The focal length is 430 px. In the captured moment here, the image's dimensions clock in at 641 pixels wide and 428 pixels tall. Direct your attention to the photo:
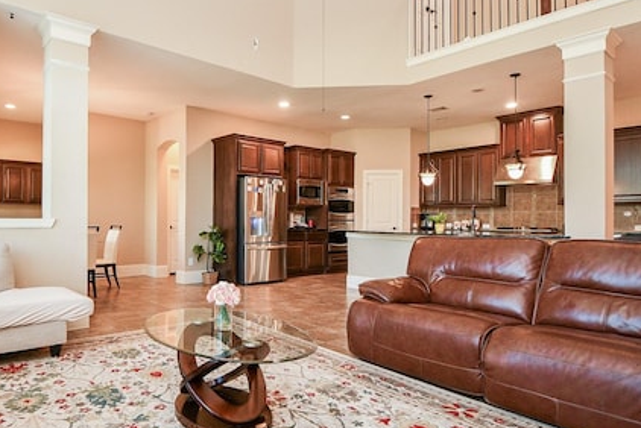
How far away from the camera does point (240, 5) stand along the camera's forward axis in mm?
5767

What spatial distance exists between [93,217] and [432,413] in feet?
23.0

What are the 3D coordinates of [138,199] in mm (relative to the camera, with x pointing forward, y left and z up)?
(8148, 3674, 292)

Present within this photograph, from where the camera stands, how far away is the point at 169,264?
8.20 metres

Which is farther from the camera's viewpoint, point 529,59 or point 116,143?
point 116,143

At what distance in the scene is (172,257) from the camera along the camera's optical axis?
27.1 feet

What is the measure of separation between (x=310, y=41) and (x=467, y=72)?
7.51 ft

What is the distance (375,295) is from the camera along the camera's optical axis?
334 centimetres

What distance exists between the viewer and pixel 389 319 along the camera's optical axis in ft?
10.3

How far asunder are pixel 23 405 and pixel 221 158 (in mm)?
5587

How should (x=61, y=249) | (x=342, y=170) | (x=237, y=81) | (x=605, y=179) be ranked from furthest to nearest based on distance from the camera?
1. (x=342, y=170)
2. (x=237, y=81)
3. (x=605, y=179)
4. (x=61, y=249)

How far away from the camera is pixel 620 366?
2233 mm

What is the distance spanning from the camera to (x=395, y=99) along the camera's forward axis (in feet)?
23.5

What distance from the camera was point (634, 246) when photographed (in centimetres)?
294

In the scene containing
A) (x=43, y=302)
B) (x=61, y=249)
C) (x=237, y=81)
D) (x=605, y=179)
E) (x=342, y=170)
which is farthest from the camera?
(x=342, y=170)

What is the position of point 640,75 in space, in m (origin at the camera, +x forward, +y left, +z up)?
(6.19, -4.06, 1.80)

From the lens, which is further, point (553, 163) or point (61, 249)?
point (553, 163)

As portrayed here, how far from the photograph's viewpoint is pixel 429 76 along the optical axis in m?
6.10

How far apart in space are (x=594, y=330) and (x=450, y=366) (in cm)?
85

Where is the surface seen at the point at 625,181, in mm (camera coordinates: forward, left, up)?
(7026, -4402, 484)

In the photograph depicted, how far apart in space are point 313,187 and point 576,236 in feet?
15.9

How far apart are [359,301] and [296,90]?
4.19 metres

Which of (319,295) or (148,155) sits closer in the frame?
(319,295)
